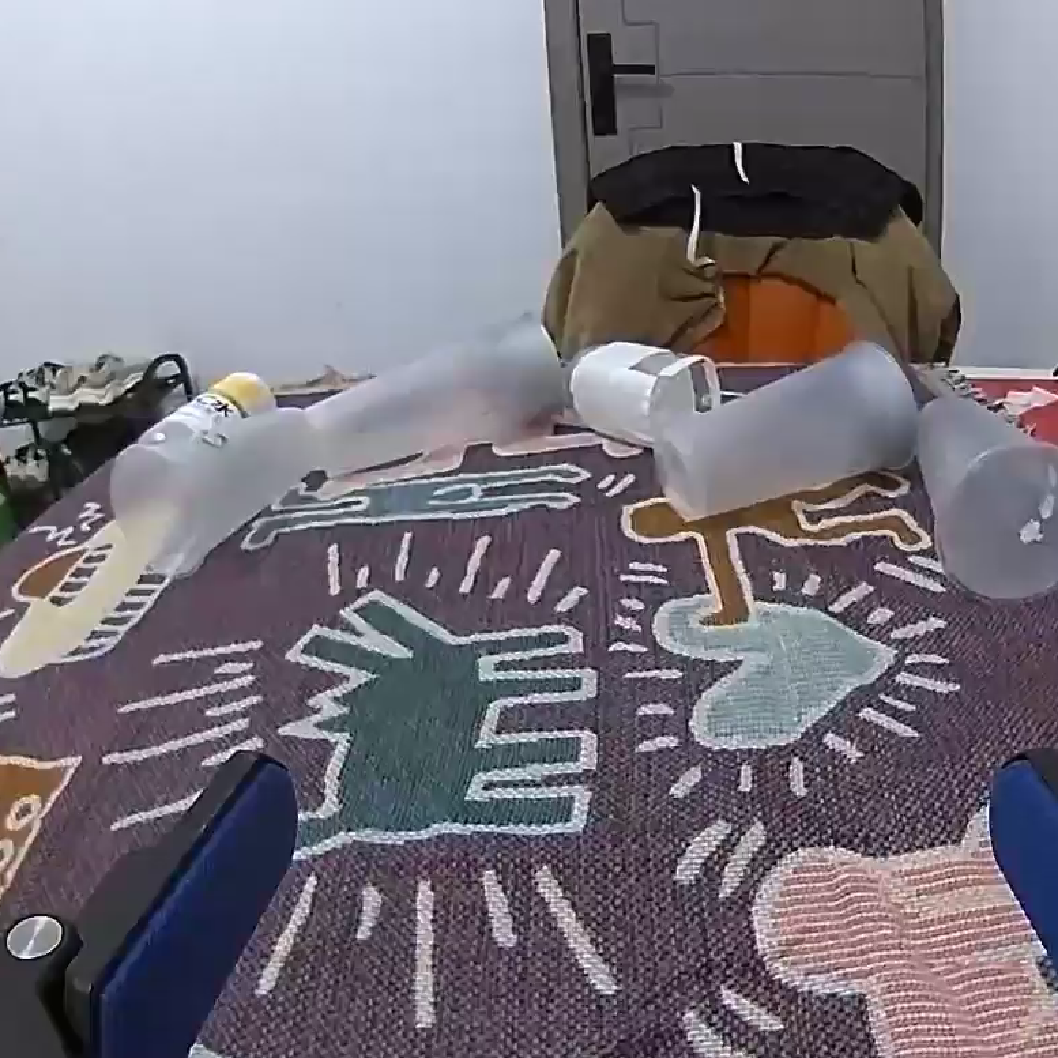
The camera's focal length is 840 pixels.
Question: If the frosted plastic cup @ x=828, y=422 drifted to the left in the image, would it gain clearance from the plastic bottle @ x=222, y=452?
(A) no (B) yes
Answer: (A)

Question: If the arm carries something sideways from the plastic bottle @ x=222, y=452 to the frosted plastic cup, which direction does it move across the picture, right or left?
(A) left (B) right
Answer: (B)

